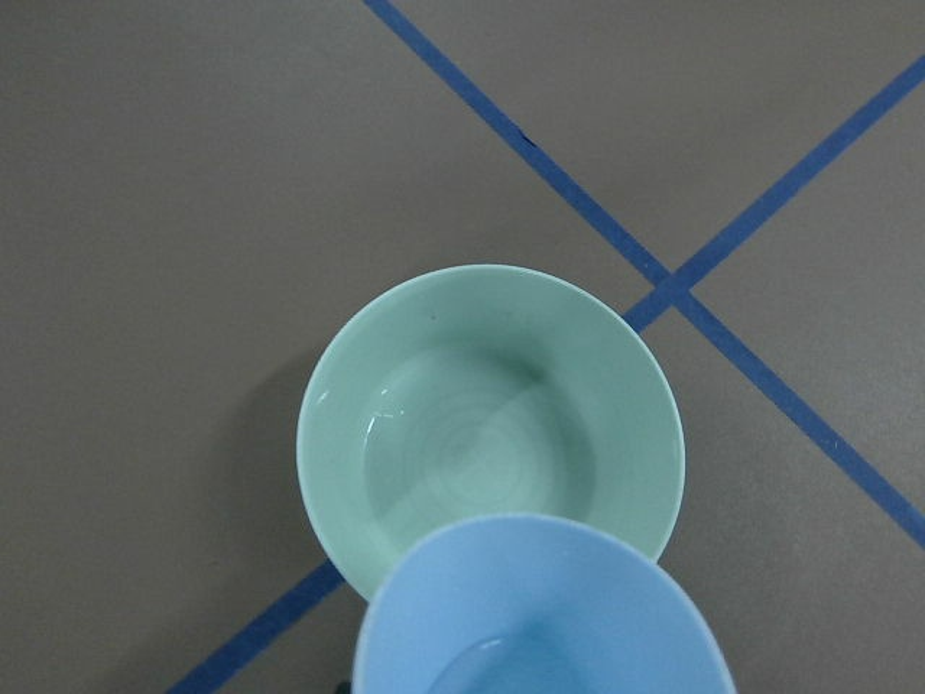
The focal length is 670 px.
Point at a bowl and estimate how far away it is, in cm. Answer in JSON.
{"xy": [486, 389], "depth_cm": 25.4}
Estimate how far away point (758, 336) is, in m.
0.275
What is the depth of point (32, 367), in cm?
25.2
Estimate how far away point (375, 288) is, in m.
0.272
